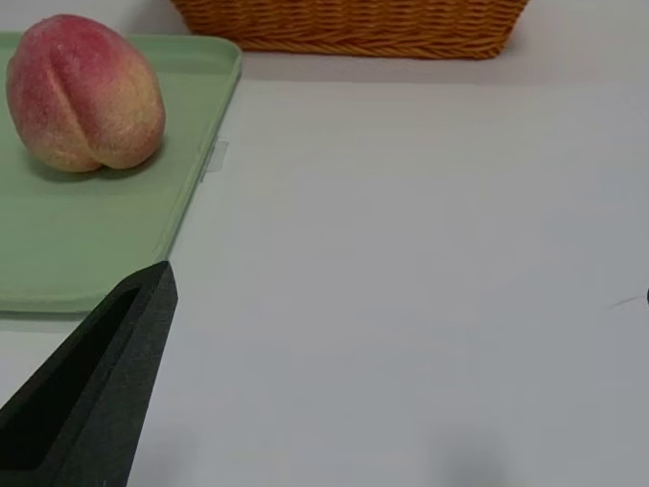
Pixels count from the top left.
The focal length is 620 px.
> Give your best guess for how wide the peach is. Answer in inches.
~2.7 inches
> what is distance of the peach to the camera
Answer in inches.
~11.2 inches
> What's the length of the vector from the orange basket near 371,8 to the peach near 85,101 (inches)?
~8.4 inches
